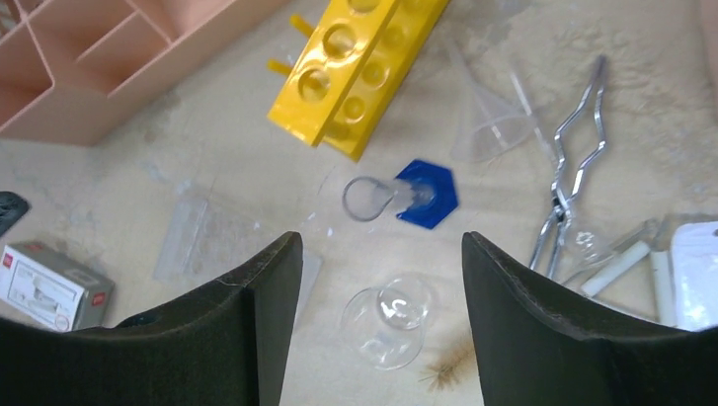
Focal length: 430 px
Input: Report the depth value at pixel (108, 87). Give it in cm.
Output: That's 39.8 cm.
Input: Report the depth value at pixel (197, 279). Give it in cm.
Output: That's 41.8 cm.
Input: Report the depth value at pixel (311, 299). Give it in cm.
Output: That's 38.1 cm.
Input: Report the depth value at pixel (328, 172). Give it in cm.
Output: That's 37.4 cm.
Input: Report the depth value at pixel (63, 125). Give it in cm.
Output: That's 40.0 cm.
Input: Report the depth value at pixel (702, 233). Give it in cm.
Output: That's 28.0 cm.
